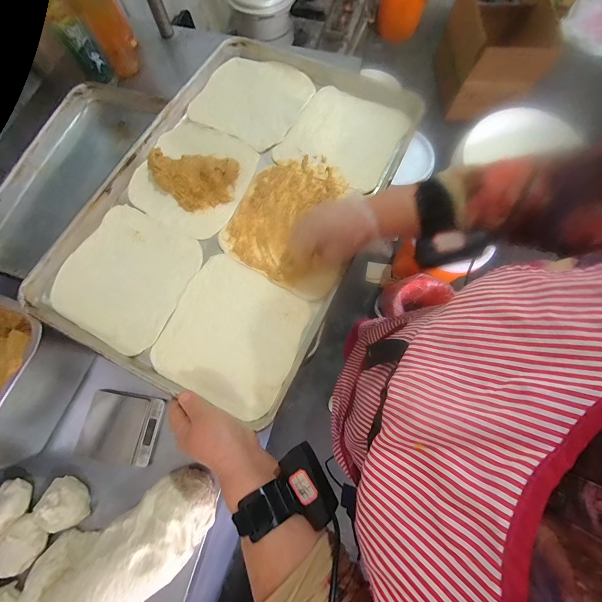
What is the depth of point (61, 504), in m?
0.416
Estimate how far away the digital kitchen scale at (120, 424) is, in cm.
47.6
